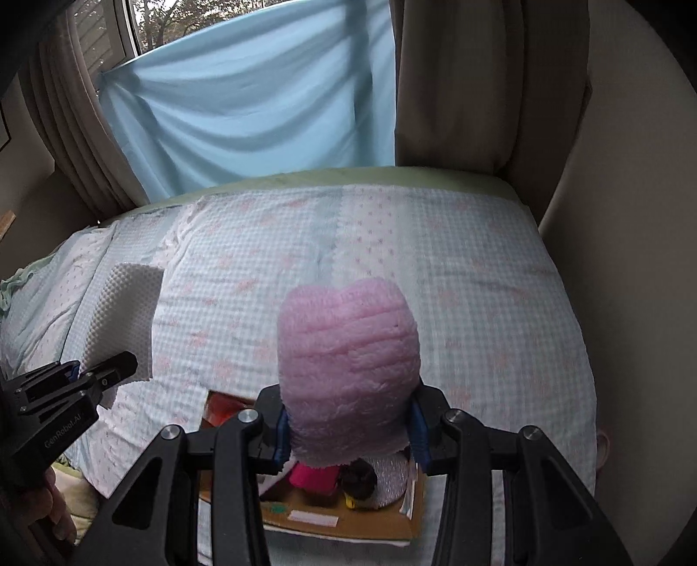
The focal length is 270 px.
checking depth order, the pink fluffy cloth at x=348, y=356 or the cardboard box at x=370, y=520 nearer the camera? the pink fluffy cloth
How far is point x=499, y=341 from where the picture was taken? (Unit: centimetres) 43 centimetres
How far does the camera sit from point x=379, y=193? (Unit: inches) 26 inches
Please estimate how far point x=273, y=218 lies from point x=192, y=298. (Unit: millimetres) 295 millimetres
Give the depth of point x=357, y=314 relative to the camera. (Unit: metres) 0.09 metres
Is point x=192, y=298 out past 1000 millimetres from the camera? no
